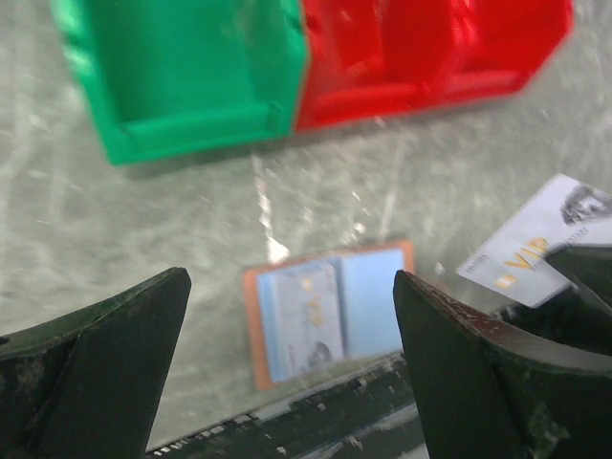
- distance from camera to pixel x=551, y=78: 0.411 m
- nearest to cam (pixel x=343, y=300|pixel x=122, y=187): Pixel x=122, y=187
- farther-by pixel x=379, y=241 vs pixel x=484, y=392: 0.265 m
